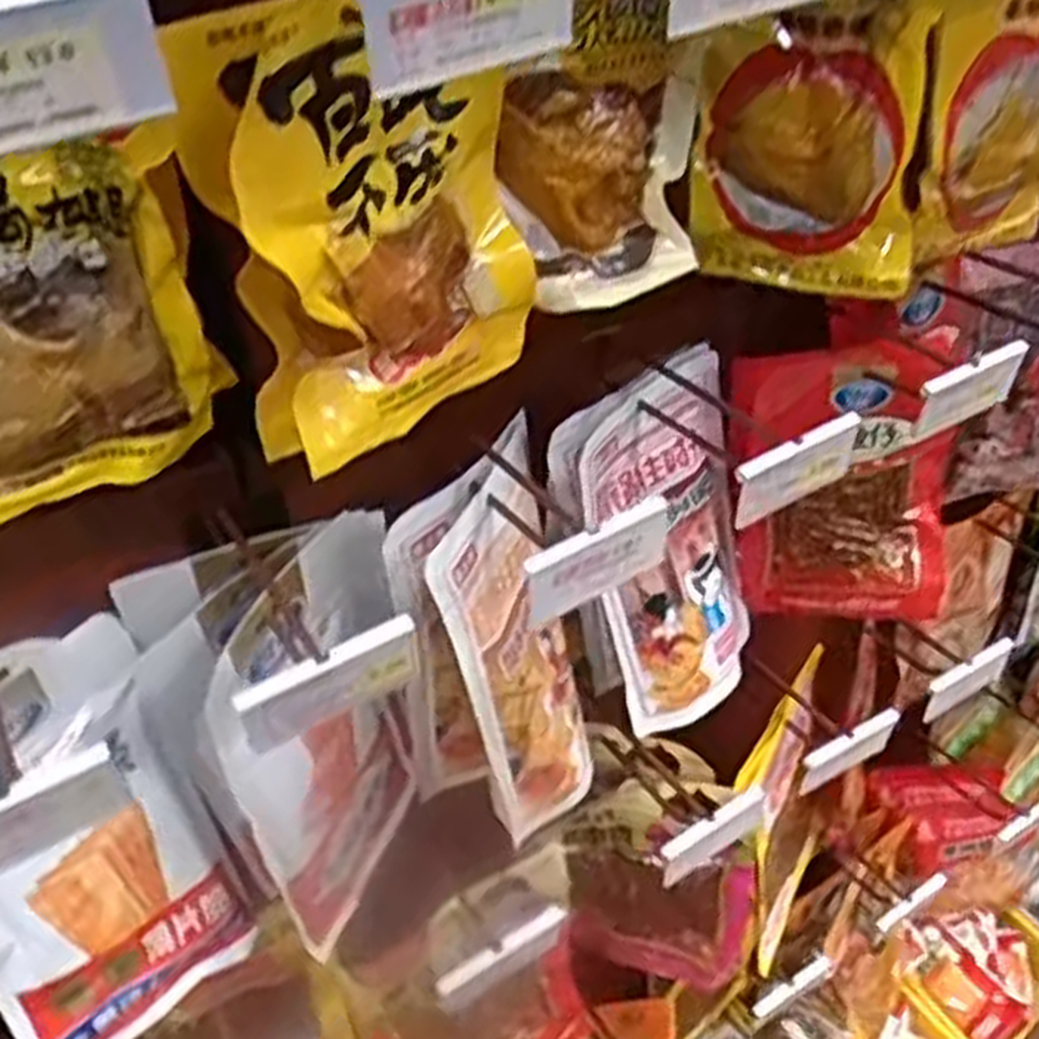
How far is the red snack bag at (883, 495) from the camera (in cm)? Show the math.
Opposite edges: (855, 345), (855, 619)
Actual size ≈ 19.5 cm
Apparent size = 619 - 345 = 274 px
Focal length ≈ 1160 px
Depth = focal length · actual size / apparent size = 1160 · 19.5 / 274 = 82.6 cm
